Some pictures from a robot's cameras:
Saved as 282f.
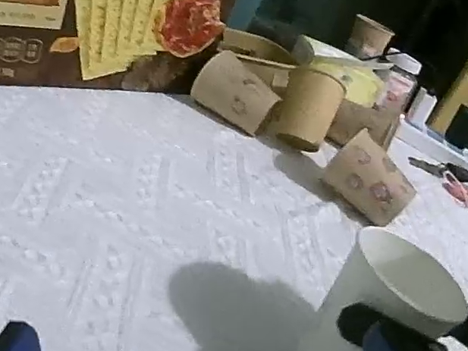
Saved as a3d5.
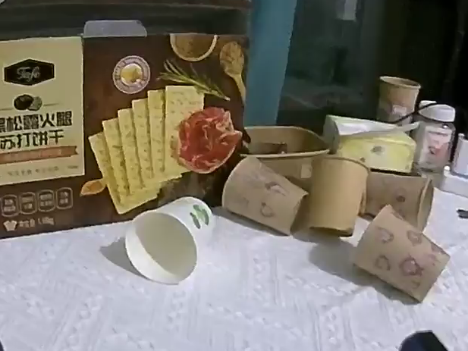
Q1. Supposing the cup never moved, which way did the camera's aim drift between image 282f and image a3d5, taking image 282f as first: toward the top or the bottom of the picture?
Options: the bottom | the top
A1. the top

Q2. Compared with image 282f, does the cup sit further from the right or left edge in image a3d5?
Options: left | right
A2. right

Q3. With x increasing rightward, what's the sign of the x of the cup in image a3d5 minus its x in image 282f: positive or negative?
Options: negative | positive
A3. negative

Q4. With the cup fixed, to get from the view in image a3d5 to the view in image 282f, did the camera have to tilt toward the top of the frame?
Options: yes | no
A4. no

